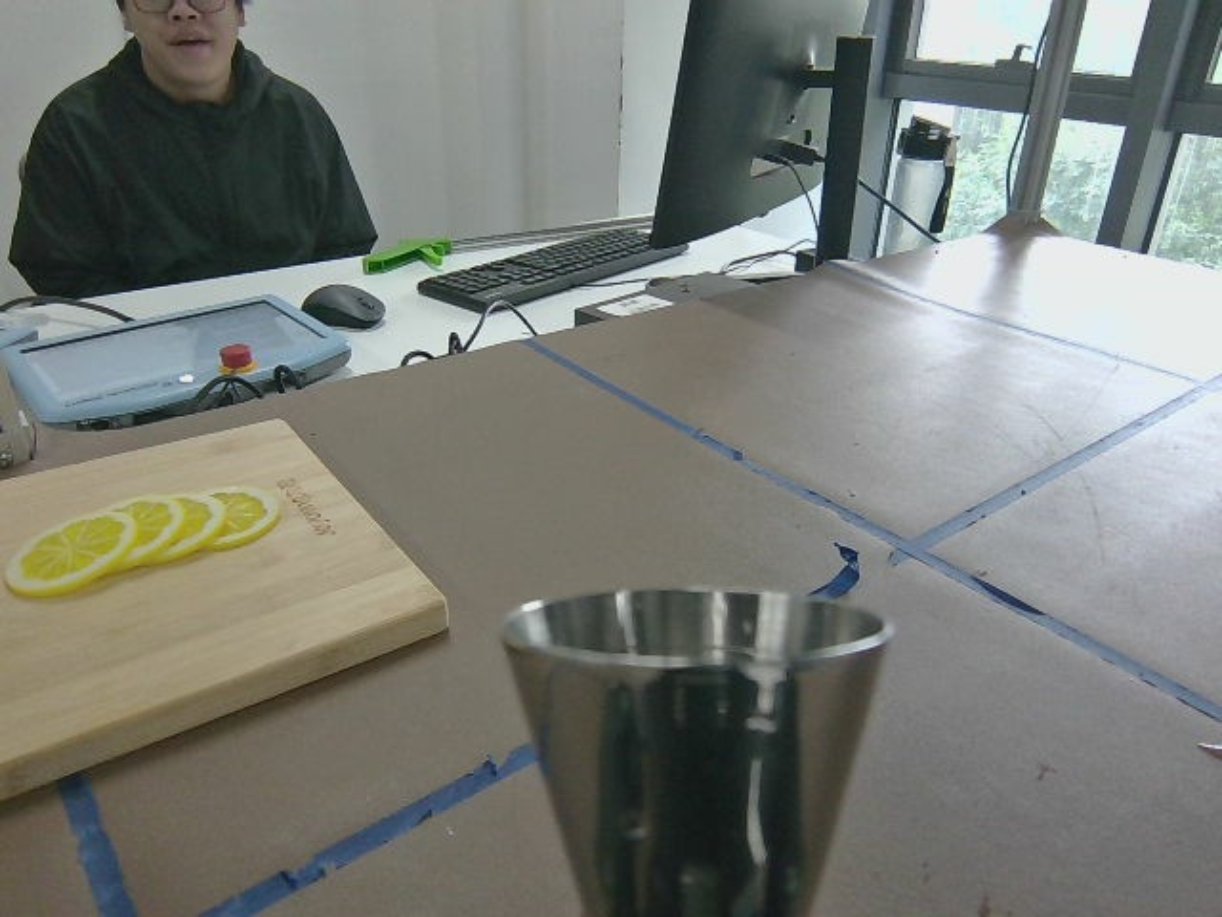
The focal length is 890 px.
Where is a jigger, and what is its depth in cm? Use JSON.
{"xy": [697, 715], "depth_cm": 9.9}
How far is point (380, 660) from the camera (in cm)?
39.8
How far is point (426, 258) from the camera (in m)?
1.339
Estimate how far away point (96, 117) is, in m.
1.352
